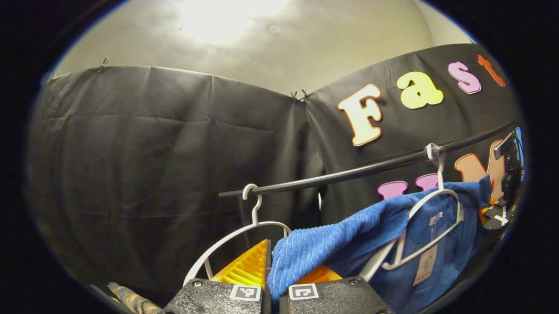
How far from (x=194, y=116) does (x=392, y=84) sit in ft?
3.150

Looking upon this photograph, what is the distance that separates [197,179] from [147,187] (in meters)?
0.171

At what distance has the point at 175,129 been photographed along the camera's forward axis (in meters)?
0.492

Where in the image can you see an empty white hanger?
(233, 236)

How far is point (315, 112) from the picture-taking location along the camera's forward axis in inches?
42.92

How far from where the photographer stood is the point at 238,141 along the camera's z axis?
0.661 m

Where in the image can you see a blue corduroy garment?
(359, 233)

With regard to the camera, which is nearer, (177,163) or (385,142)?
(177,163)

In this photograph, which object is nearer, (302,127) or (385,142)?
(385,142)

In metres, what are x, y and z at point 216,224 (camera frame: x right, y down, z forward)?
(-0.206, 0.250, 0.484)

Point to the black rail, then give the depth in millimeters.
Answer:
[359, 170], 247 millimeters

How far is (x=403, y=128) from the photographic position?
614mm

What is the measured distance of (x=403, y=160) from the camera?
217mm

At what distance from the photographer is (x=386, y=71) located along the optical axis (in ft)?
2.254

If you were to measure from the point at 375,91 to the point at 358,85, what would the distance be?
141 millimetres

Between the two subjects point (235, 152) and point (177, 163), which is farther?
point (235, 152)

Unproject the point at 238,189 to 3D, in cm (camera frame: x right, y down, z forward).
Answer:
(-15.1, 13.5, 58.8)

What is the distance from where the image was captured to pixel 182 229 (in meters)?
0.402

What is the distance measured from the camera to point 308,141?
103.6cm

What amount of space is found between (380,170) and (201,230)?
0.515 meters
